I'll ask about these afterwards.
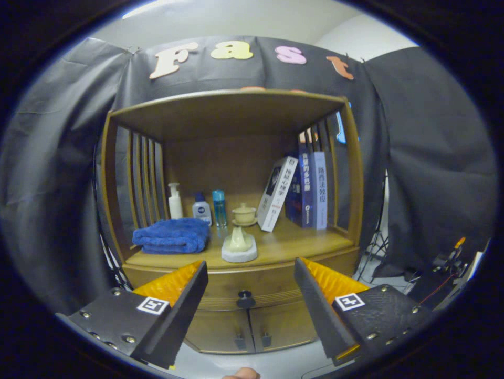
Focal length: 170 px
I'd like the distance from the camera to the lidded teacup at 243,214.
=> Approx. 53.9 centimetres
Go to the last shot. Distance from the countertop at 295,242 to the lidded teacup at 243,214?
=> Approx. 20.5 centimetres
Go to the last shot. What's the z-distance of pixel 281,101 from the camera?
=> Approx. 33.7 centimetres
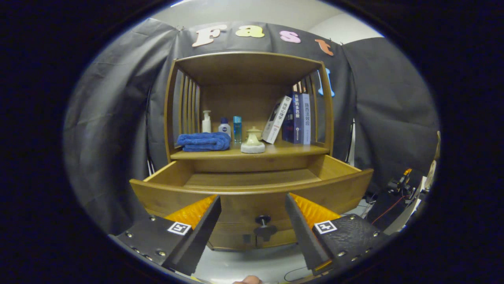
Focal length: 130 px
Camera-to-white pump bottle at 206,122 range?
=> Approx. 60.0 centimetres
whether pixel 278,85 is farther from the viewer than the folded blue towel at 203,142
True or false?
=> True
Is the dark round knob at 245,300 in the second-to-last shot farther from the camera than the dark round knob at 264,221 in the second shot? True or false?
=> True
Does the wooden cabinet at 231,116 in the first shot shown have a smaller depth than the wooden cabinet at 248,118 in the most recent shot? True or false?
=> True
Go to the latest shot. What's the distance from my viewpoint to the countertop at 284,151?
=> Approx. 40.0 centimetres
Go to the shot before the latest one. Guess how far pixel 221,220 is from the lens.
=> Approx. 56.6 centimetres
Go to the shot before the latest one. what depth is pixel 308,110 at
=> Approx. 38.8 centimetres
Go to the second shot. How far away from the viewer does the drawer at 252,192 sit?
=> Approx. 17.9 centimetres
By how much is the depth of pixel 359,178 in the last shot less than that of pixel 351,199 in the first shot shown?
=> 14.4 centimetres
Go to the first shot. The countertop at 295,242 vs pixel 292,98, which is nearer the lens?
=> Pixel 292,98
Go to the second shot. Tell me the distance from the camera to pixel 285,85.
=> Approx. 66.3 centimetres
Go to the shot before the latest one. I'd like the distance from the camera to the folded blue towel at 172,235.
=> Approx. 34.2 centimetres
